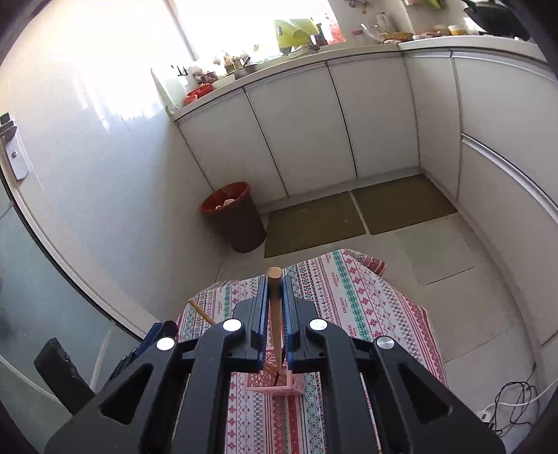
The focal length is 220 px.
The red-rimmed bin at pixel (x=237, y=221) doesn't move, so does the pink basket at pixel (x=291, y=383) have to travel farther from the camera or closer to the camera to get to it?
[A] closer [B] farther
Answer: [B]
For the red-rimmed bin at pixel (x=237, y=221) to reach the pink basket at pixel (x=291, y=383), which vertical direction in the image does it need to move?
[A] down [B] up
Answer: [A]
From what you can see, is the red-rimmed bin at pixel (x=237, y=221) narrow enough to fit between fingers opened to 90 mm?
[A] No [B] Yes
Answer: [A]
